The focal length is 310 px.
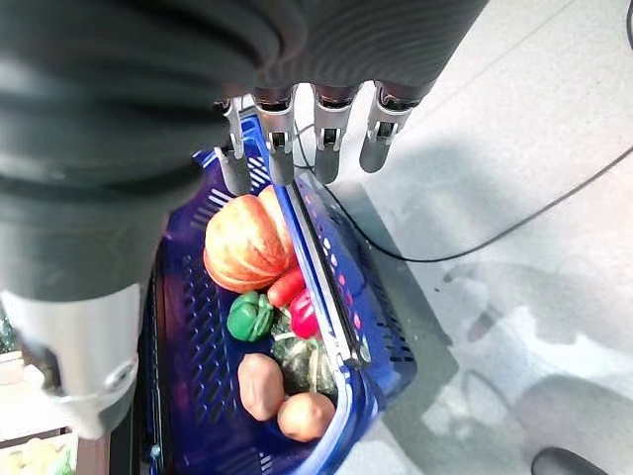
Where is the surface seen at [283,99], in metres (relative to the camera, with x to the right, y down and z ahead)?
(-0.007, -0.061, 0.121)

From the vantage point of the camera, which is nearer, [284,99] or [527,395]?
[284,99]

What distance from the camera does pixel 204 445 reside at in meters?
0.40

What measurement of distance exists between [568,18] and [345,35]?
789 mm

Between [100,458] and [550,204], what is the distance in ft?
2.29

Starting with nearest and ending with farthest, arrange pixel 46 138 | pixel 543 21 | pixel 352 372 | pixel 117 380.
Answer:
1. pixel 46 138
2. pixel 117 380
3. pixel 352 372
4. pixel 543 21

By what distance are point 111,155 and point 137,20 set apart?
18 millimetres

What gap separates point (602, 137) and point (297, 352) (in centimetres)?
58.6

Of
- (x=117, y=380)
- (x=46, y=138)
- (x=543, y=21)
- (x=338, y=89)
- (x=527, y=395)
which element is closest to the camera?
(x=46, y=138)

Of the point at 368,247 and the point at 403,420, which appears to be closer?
the point at 403,420

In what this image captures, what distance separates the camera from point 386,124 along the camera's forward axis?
5.57 inches

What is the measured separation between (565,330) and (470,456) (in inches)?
9.44

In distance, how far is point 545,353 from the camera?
1.544 ft

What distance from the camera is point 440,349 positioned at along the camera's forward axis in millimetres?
550

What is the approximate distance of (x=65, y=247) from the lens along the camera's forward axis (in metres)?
0.05

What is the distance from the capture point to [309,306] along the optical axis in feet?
1.42

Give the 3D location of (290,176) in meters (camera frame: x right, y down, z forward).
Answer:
(-0.006, -0.042, 0.166)

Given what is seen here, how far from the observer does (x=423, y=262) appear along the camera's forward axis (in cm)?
60.4

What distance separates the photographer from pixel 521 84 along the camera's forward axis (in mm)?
584

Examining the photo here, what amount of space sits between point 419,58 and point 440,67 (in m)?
0.01

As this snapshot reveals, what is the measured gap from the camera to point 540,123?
1.797ft

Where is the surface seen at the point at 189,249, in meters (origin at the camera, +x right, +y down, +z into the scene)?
(-0.203, -0.012, 0.570)

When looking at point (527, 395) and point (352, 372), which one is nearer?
point (352, 372)
